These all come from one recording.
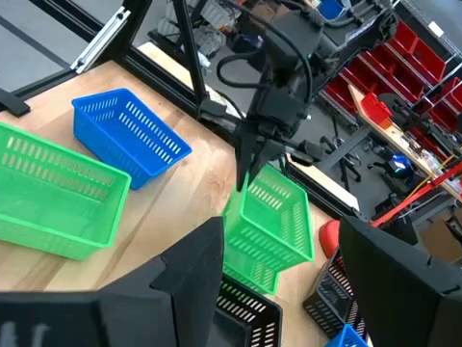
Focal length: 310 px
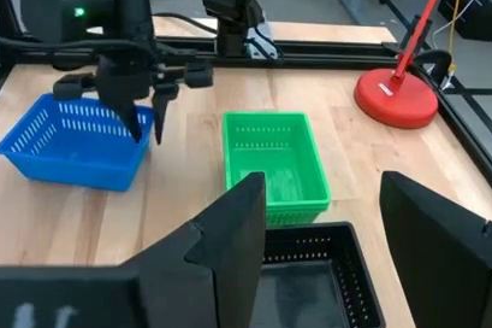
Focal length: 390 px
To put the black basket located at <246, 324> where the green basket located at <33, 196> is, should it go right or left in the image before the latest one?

left

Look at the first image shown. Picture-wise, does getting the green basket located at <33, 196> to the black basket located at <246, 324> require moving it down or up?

down

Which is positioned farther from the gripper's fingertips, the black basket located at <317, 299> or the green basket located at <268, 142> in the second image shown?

the green basket

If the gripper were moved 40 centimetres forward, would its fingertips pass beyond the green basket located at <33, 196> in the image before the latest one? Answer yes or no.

yes

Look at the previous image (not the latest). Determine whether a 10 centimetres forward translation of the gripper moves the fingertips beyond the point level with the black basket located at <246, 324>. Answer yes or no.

no

